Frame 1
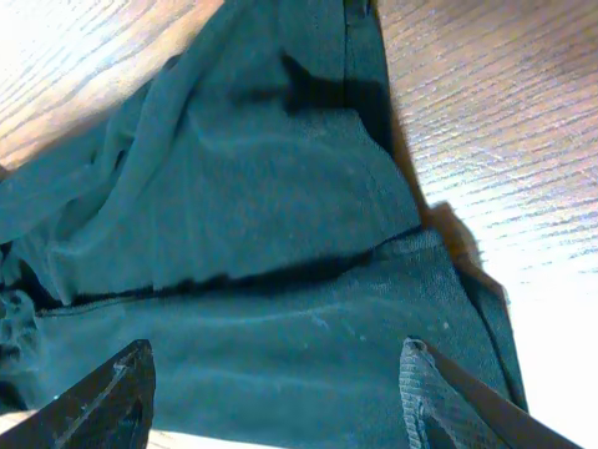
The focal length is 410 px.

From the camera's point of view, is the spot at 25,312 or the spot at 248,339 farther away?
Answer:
spot at 25,312
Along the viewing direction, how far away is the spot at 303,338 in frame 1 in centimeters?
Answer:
22.6
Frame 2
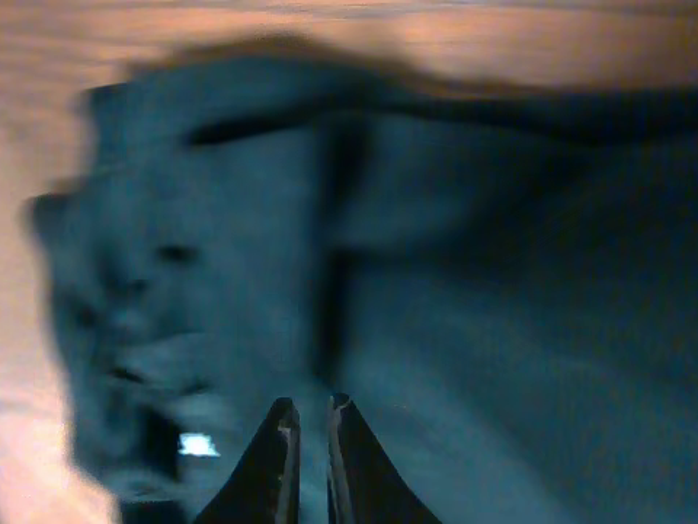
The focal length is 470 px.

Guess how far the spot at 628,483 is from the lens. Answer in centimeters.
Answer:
15.3
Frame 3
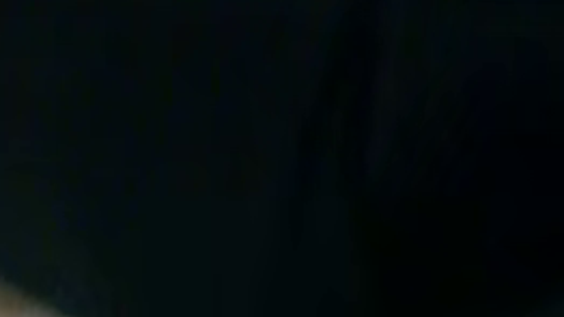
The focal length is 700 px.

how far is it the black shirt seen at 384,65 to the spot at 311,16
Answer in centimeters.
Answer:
1.2
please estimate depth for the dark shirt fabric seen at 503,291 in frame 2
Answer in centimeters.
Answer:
15.7
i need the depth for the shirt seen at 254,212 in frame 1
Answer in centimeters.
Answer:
22.4
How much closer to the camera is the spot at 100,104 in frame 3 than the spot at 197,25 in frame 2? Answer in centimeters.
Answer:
9.9
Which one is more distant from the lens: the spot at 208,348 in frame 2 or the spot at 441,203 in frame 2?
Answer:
spot at 208,348 in frame 2
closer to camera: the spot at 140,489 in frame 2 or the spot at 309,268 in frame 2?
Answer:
spot at 309,268 in frame 2
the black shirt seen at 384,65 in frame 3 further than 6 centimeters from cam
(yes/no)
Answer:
yes
